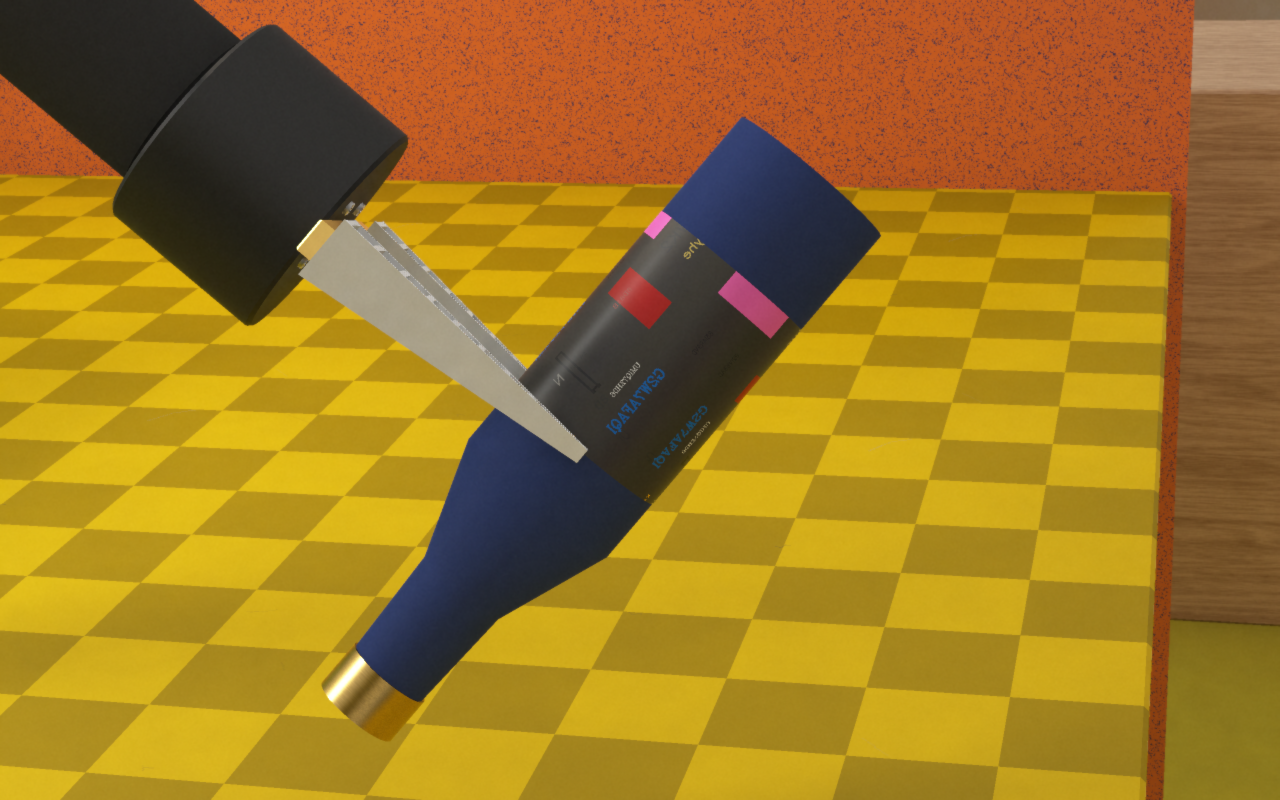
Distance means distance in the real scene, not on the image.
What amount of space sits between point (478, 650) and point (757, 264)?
10.51 inches

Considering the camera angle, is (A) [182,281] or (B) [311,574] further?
(A) [182,281]

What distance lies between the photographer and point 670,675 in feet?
2.885

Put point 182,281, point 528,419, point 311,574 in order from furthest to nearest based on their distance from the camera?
point 182,281 > point 311,574 > point 528,419

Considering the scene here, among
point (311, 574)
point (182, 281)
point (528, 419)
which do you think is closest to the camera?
point (528, 419)

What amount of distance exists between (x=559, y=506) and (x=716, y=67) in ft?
3.020

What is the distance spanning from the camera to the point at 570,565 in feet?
2.381

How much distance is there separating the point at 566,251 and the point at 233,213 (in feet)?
2.556

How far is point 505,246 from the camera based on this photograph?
58.48 inches

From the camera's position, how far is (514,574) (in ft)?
2.369

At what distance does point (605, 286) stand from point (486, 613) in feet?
0.371

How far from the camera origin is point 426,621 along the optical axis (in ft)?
2.387

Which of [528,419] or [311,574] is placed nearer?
[528,419]

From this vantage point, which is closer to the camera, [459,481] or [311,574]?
[459,481]

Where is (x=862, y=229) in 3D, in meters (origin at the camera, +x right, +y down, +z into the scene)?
(0.071, -0.054, 0.717)

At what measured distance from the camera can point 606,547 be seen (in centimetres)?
72.9

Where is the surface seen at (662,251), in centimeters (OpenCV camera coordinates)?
(0.7, -4.7, 71.5)

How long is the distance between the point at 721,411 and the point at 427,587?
11.1 centimetres

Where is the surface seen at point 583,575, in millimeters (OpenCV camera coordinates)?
(-24, 76, 974)

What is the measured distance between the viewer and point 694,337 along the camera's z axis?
2.324 ft

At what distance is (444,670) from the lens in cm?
73.7

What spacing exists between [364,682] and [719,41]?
93.0 centimetres

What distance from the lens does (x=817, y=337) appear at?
4.179 ft
